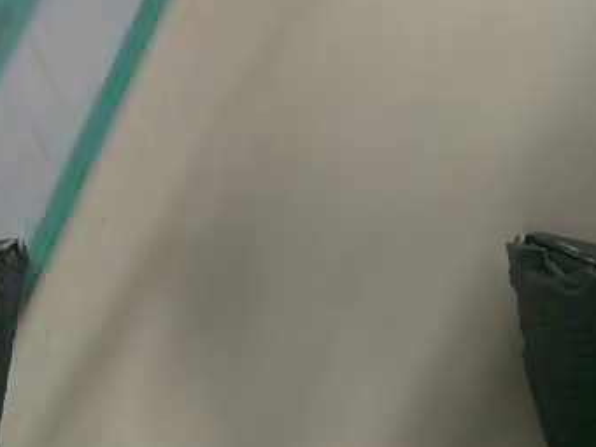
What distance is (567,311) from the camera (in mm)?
86

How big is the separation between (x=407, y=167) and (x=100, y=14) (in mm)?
74

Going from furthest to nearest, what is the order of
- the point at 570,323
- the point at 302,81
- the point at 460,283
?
1. the point at 302,81
2. the point at 460,283
3. the point at 570,323

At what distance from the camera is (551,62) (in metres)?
0.112

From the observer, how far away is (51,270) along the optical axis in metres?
0.139

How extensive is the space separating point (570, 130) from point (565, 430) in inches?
1.74

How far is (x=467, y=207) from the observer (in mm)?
109

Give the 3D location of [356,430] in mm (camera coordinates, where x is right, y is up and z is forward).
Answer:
(8, -30, 104)

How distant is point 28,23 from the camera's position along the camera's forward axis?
130 millimetres

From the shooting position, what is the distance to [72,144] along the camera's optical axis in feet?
0.458

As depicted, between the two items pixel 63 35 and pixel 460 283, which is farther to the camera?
pixel 63 35

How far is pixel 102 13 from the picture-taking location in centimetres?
14.2

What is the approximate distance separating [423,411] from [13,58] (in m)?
0.097

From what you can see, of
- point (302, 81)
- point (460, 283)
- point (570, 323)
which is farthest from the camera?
point (302, 81)

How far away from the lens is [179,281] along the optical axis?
0.408ft

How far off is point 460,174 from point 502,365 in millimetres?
30

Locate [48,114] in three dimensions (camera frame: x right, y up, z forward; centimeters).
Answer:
(-5.0, 2.2, 13.4)

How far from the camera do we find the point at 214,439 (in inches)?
4.37

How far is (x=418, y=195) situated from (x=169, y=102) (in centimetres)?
6.0

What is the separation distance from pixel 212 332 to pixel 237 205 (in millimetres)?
23

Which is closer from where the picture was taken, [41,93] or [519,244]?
[519,244]

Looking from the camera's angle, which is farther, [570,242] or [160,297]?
[160,297]

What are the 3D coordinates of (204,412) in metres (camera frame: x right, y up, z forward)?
(-0.015, -0.031, 0.113)
